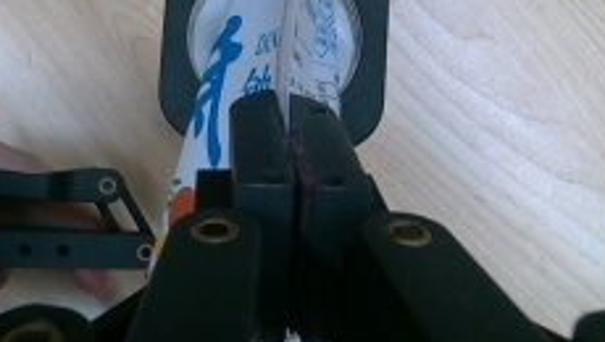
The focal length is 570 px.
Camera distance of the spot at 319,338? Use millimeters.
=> approximately 86 mm
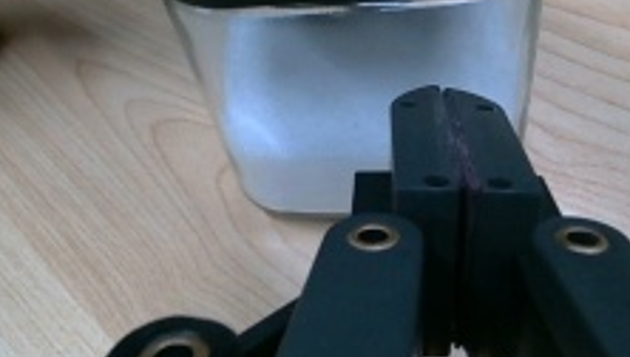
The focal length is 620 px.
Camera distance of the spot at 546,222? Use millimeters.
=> approximately 73 mm
